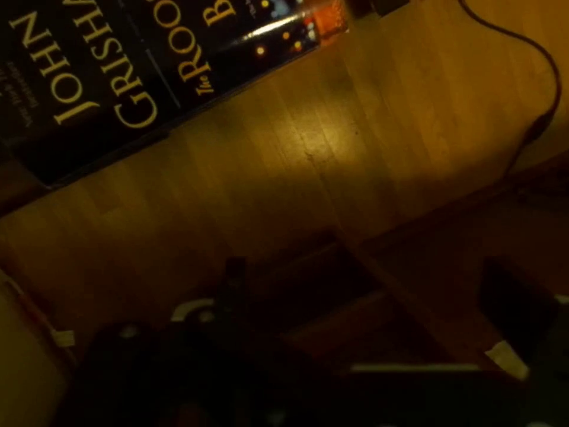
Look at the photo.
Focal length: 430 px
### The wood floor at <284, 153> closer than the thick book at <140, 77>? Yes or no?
No.

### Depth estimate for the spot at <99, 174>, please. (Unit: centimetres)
Somewhere near 105.2cm.

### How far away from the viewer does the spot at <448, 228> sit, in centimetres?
Maybe 115.9cm.

